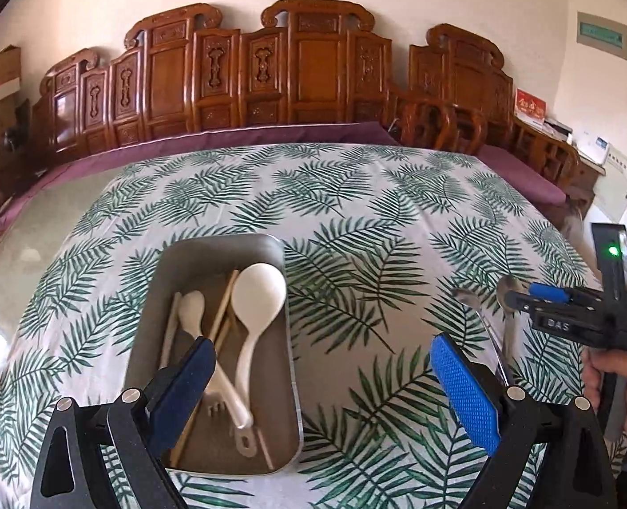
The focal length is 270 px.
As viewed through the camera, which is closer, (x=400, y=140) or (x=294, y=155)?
(x=294, y=155)

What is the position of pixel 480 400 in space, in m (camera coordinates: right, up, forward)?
(0.052, -0.046, 0.066)

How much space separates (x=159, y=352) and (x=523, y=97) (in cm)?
196.4

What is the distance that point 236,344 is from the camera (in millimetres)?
228

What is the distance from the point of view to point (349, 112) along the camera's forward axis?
3.715 feet

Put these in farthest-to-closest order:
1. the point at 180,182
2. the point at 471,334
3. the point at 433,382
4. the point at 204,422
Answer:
the point at 180,182 → the point at 471,334 → the point at 433,382 → the point at 204,422

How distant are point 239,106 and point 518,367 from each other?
4.217ft

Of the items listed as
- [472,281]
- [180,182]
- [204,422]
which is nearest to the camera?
[204,422]

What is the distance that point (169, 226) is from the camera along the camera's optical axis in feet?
1.178

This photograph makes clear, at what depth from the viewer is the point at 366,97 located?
1107 millimetres

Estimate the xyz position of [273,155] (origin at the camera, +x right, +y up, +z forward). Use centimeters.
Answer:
(-8.6, 21.0, 55.0)

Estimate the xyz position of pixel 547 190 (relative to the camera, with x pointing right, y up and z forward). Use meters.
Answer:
(0.998, 0.285, 0.825)

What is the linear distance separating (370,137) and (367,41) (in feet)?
1.746

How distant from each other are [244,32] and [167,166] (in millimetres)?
898

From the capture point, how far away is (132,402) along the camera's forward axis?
6.1 cm

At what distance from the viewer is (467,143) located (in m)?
0.761

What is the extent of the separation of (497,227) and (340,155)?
352mm

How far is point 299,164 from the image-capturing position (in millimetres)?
517

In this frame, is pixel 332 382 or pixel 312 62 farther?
pixel 312 62

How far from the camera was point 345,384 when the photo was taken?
205 mm

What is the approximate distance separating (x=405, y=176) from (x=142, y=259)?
0.477m

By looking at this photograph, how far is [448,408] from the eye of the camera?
183mm

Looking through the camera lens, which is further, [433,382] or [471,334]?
[471,334]
